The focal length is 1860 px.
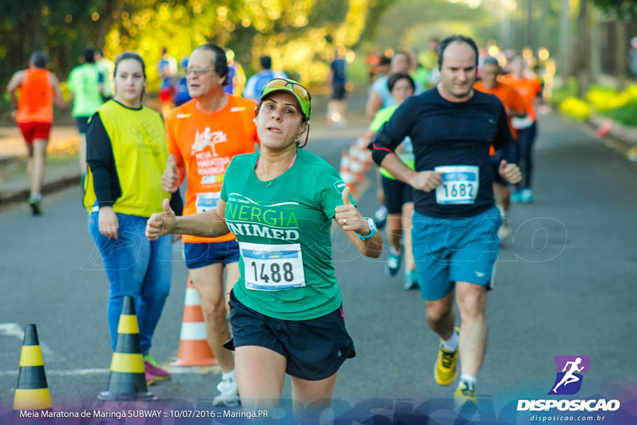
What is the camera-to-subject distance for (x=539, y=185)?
30.7m

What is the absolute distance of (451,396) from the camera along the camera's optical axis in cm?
1084

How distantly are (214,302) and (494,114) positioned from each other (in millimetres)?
1996

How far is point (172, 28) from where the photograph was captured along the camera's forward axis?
228 ft

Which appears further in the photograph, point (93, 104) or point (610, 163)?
point (610, 163)

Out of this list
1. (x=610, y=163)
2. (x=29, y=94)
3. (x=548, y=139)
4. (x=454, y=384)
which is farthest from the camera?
(x=548, y=139)

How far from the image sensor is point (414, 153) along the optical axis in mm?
11211

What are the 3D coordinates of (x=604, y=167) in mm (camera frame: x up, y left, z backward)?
(842, -5382, -35000)

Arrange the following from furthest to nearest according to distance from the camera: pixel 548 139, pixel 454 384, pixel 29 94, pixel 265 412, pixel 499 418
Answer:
pixel 548 139 → pixel 29 94 → pixel 454 384 → pixel 499 418 → pixel 265 412

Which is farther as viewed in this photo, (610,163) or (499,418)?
(610,163)

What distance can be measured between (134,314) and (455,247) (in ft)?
6.23

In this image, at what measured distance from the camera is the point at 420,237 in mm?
10992

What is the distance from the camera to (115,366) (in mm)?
10227

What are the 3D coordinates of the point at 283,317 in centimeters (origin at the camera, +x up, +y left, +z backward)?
(-43, 14, -770)

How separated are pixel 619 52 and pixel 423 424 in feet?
171

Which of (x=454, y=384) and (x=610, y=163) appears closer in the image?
(x=454, y=384)

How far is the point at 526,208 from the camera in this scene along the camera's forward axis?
25.5 m

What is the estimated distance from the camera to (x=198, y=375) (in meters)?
11.8

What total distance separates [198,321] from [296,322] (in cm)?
471

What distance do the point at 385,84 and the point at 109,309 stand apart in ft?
30.9

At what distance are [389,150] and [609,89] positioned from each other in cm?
5345

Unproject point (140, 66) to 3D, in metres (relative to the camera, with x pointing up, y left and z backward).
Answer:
(0.89, 1.08, -11.34)

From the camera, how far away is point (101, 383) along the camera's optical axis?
37.2ft
